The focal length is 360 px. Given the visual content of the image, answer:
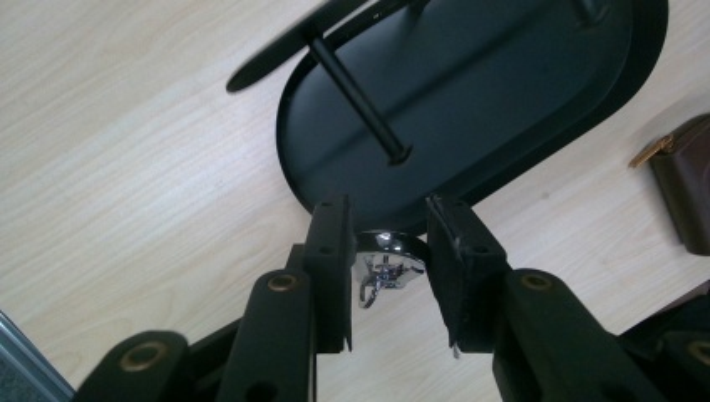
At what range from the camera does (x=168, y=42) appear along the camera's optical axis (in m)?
0.255

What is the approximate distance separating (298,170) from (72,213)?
0.563 ft

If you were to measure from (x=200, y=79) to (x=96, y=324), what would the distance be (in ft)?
0.684

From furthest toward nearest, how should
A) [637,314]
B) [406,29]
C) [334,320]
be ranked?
[637,314] → [406,29] → [334,320]

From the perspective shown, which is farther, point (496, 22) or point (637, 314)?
point (637, 314)

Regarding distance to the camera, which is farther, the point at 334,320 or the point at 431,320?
the point at 431,320

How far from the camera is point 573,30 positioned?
10.79 inches

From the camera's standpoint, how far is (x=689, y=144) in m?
0.269

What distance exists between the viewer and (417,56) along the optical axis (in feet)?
0.879

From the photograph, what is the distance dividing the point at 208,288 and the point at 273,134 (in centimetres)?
13.2

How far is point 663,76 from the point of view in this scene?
0.288 meters

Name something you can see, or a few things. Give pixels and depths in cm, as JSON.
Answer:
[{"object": "clasp", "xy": [385, 270], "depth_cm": 12.3}]

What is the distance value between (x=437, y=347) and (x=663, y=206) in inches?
8.93

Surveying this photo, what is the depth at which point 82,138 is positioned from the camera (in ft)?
0.857

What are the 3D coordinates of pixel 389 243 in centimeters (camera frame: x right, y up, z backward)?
(1.1, -1.4, -11.6)

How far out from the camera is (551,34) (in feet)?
0.895

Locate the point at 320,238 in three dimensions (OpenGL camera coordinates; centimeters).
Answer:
(-0.8, -0.8, -8.3)

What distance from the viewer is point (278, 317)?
0.201 ft
